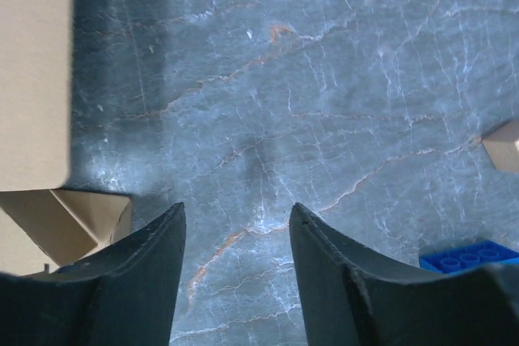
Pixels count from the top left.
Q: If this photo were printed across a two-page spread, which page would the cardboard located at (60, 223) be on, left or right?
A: left
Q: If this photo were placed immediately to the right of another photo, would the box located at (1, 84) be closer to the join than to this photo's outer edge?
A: yes
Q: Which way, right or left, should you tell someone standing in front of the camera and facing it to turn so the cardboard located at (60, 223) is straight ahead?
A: right
